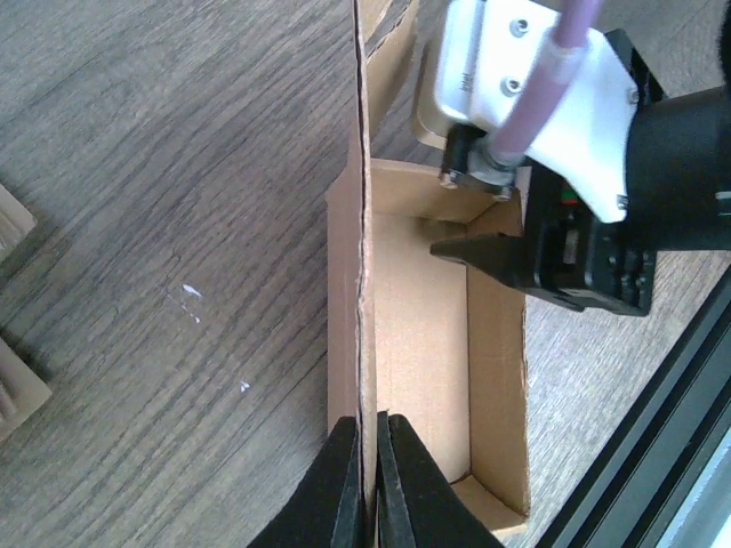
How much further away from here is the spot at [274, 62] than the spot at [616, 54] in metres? 0.122
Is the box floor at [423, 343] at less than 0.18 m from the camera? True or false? False
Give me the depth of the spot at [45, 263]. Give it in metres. 0.249
